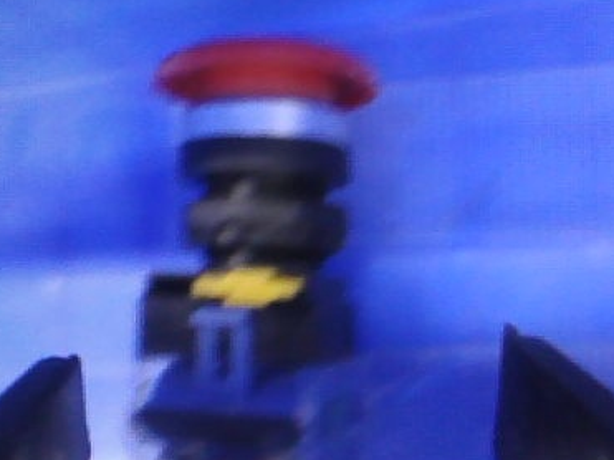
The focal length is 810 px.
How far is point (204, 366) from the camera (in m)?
0.124
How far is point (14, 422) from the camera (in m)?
0.092
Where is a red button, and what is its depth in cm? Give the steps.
Pixel: (237, 67)
Edge pixels: (161, 66), (373, 76)
Apparent size = √((373 − 161)² + (76 − 66)²) = 212 px
True size ≈ 3.5 cm
Distance = focal length × true size ÷ apparent size = 810 × 3.5 ÷ 212 = 13.4 cm
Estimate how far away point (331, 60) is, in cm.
13.1
